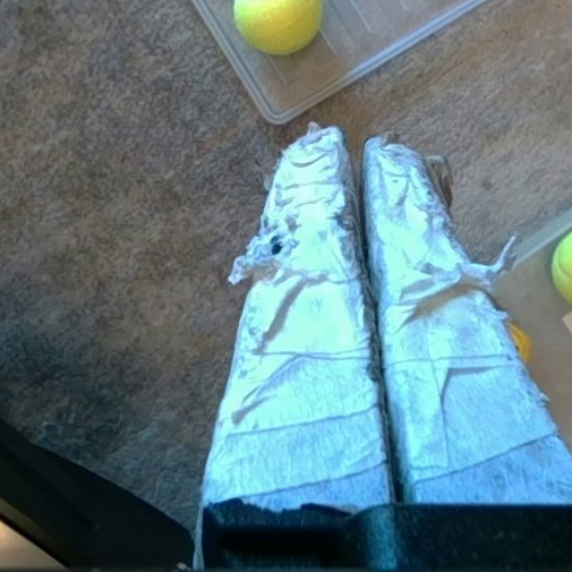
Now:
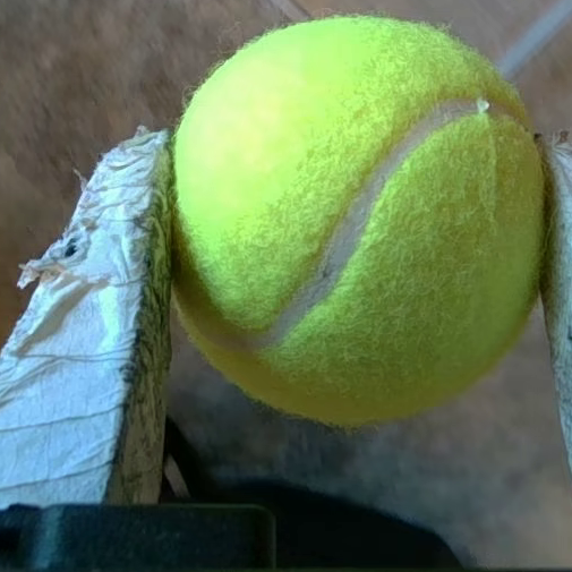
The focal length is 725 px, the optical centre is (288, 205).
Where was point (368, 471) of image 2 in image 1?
[132, 459]
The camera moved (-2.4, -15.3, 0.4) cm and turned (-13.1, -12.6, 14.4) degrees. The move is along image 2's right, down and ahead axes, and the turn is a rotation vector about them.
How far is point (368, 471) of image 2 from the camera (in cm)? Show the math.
Same point in image 1: (132, 459)
Lens distortion: small
Without the rotation = (132, 459) rotated by (13.1, 12.6, -14.4) degrees = (340, 292)
Disparity in y = 292 - 471 = -179 px
Pixels from centre = 292 - 205 = 87 px
Depth = (focal length × move down - pixels from centre × move ahead) / disparity = (725 × (-15.3) - 87 × 0.4) / (-179) = (-11092.5 - 34.8) / (-179) = -11127.3 / (-179) = 62.2 cm
